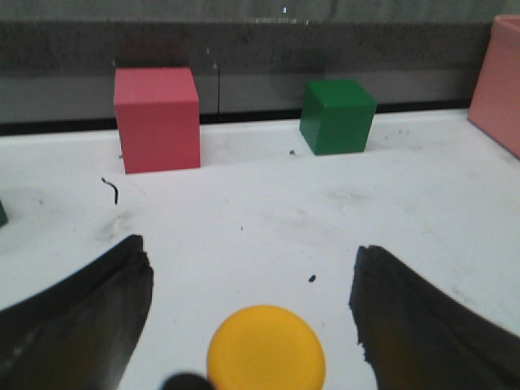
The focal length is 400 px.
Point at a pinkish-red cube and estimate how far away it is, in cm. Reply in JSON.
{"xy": [156, 99], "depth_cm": 28.7}
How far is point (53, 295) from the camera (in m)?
0.078
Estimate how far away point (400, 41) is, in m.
0.382
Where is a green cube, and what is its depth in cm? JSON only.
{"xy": [338, 110], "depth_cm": 33.4}
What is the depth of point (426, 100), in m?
0.445
